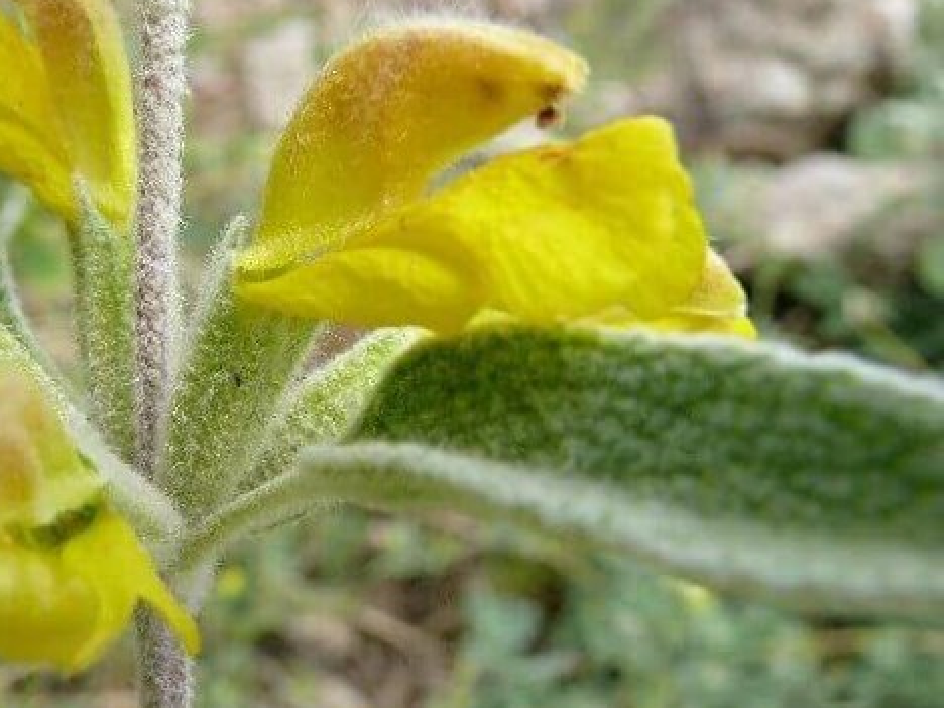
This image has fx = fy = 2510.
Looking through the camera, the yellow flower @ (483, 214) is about 5 inches away.
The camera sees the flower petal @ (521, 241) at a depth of 5 inches.
